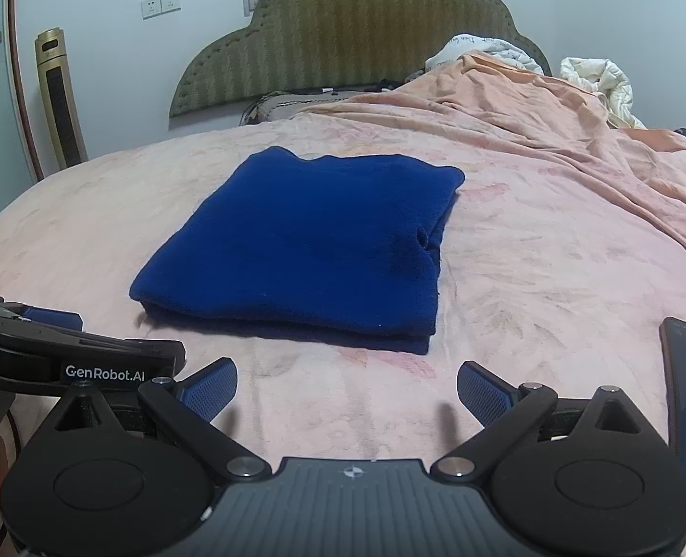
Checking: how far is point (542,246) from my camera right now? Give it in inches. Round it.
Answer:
10 inches
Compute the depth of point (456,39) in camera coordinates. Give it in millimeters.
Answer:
760 millimeters
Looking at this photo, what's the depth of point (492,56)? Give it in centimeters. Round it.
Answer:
69 centimeters
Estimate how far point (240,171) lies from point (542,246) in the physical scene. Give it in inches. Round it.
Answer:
11 inches
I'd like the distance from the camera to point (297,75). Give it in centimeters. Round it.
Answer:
138 centimeters
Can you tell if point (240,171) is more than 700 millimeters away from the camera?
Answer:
No
